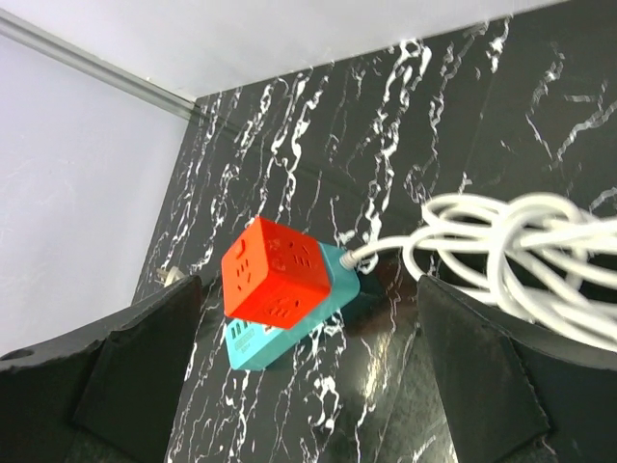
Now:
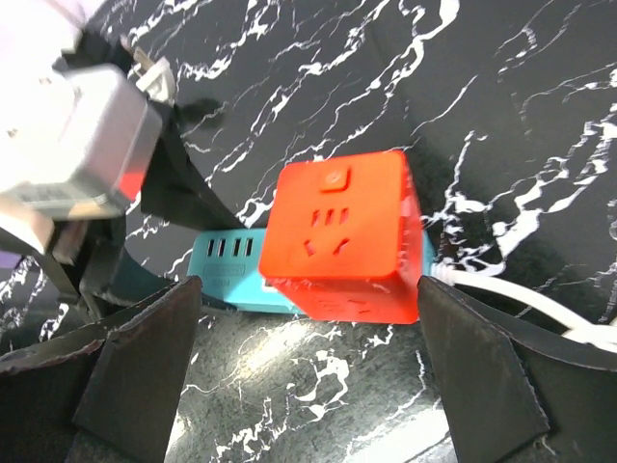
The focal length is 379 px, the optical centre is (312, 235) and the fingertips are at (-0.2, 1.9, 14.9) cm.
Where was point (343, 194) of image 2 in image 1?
[244, 253]
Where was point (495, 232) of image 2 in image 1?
[364, 240]
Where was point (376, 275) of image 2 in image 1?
[264, 278]
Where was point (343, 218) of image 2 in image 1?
[247, 264]
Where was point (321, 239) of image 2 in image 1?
[242, 280]
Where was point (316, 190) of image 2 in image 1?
[235, 259]
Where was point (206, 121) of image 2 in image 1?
[212, 288]
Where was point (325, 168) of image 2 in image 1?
[234, 247]
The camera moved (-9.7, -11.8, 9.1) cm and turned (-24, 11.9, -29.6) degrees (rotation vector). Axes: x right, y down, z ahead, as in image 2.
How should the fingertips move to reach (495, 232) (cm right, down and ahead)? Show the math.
In image 1: (364, 240)
Lens distortion: small
Without the rotation = (364, 240) rotated by (24, -11.9, 29.6) degrees = (321, 87)
Shift in x = 321 − 495 = -174 px
Pixels from centre = 321 − 312 = 9 px
Depth = (focal length × move right − pixels from centre × move ahead) ÷ shift = (379 × (-9.7) − 9 × 9.1) ÷ (-174) = (-3676.3 − 81.9) ÷ (-174) = -3758.2 ÷ (-174) = 21.6 cm
Right of the camera = (x − centre x) × depth ÷ focal length = (495 − 312) × 21.6 ÷ 379 = 10.4 cm
Down from the camera = (y − centre y) × depth ÷ focal length = (232 − 235) × 21.6 ÷ 379 = -0.2 cm
From the fingertips = (right, down, depth) − fingertips = (10.4, -0.2, 21.6) − (-0.2, 1.9, 14.9) = (10.6, -2.1, 6.7) cm
Between the fingers? no
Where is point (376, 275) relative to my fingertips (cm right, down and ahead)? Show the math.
In image 1: (264, 278)
Lens distortion: small
Without the rotation = (264, 278) rotated by (24, -11.9, 29.6) degrees = (205, 64)
Shift in y = 64 − 275 = -211 px
Pixels from centre = 64 − 235 = -171 px
Depth = (focal length × move down − pixels from centre × move ahead) ÷ shift = (379 × (-11.8) − (-171) × 9.1) ÷ (-211) = (-4472.2 − (-1556.1)) ÷ (-211) = -2916.1 ÷ (-211) = 13.8 cm
Right of the camera = (x − centre x) × depth ÷ focal length = (376 − 312) × 13.8 ÷ 379 = 2.3 cm
Down from the camera = (y − centre y) × depth ÷ focal length = (275 − 235) × 13.8 ÷ 379 = 1.5 cm
From the fingertips = (right, down, depth) − fingertips = (2.3, 1.5, 13.8) − (-0.2, 1.9, 14.9) = (2.5, -0.4, -1.1) cm
Between the fingers? maybe
